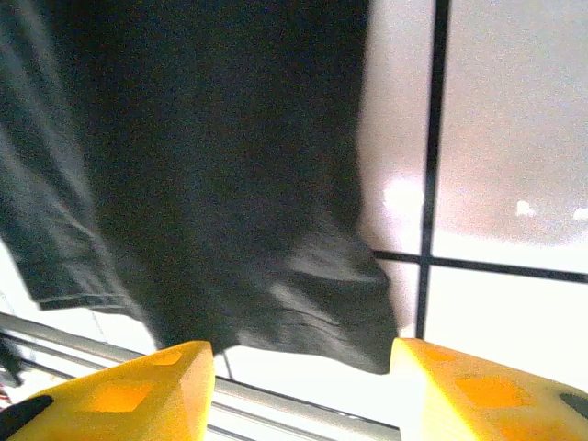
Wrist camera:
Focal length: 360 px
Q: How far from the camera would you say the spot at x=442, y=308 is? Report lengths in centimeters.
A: 12.9 cm or so.
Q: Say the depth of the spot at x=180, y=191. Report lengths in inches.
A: Its depth is about 5.6 in.
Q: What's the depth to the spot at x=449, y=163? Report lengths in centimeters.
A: About 10.4 cm.
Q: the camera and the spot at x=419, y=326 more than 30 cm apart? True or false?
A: false
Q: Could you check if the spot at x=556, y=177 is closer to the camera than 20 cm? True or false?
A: true
